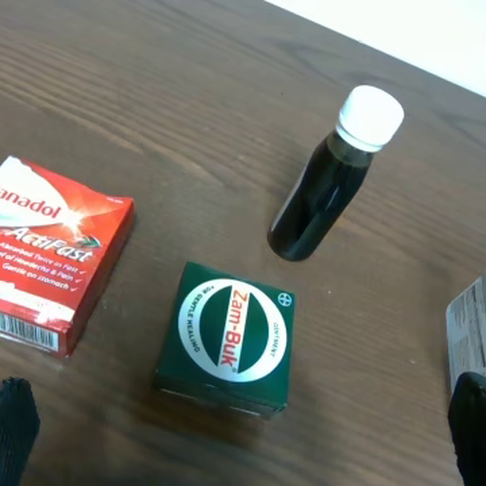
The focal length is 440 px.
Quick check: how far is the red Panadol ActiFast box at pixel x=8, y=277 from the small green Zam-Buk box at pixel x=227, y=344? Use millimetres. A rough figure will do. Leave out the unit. 104
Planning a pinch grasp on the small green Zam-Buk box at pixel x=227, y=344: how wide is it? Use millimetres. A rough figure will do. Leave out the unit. 60
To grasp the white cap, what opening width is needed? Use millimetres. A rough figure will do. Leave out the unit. 29
